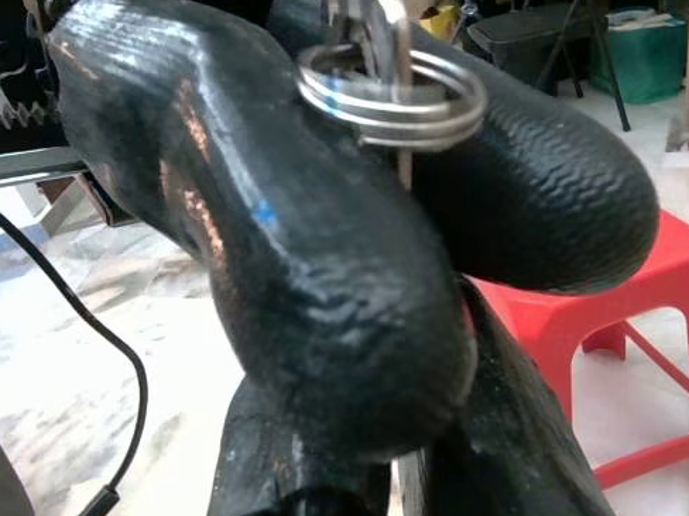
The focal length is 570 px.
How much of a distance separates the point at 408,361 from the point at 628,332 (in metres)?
1.099

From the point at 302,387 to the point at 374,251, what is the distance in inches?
0.59

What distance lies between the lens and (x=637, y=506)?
2.760ft

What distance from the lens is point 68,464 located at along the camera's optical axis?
125.0cm

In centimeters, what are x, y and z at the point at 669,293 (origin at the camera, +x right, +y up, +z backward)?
(39.8, -4.4, -67.2)

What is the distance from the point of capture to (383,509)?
6.5 cm

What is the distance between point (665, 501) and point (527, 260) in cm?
97.5

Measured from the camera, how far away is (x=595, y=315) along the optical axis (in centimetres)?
66.2

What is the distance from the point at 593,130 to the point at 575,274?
1.7cm

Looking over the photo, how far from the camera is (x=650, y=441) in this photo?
898mm

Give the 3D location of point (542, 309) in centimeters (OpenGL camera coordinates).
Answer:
(23.1, -5.9, -64.6)

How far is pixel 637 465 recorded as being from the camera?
782 mm

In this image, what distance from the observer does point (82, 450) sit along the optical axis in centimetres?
127.4

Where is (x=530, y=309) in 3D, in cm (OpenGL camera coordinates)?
(21.7, -6.0, -65.0)

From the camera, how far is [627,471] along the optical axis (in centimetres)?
78.2

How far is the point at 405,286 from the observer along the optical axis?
0.054m

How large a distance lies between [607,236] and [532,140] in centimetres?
1.3
